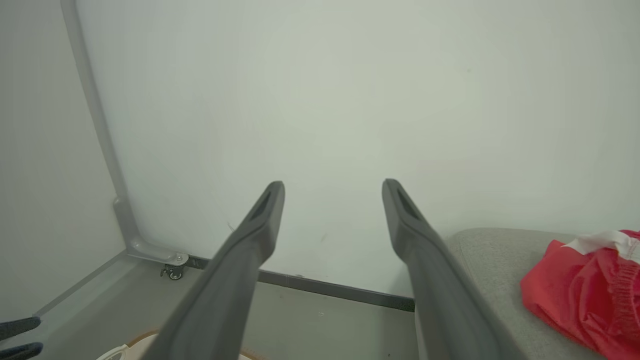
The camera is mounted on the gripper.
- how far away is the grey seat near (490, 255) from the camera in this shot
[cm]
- Approx. 37.9 cm.
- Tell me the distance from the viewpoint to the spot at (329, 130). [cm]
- Approx. 51.9 cm.
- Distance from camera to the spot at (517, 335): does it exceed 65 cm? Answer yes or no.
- No.
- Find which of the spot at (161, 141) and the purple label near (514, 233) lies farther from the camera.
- This image doesn't seem to have a purple label in it.
